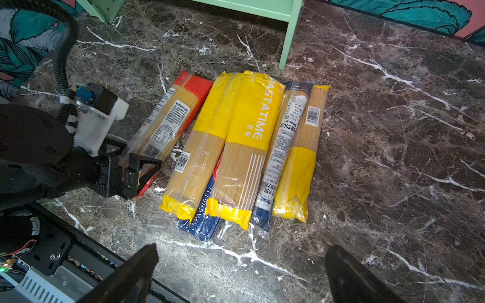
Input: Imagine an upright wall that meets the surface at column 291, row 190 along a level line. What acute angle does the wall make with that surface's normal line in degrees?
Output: 2 degrees
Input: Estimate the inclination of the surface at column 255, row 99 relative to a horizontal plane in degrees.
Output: 7 degrees
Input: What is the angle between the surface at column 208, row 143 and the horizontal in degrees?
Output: 4 degrees
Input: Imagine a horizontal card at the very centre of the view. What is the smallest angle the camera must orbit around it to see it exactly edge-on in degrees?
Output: 74 degrees
